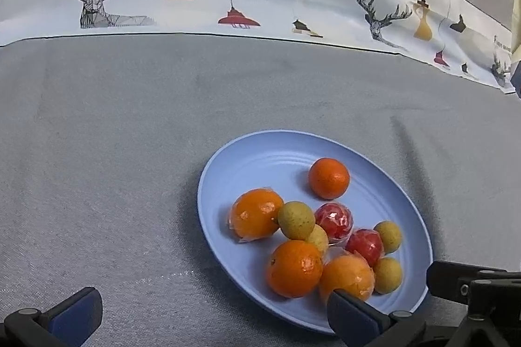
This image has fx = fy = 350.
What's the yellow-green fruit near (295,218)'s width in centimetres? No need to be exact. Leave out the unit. 3
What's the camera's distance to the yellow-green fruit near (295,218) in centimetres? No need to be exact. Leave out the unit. 22
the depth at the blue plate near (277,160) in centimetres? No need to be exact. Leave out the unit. 31
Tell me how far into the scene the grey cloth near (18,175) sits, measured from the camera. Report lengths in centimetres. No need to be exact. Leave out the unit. 25
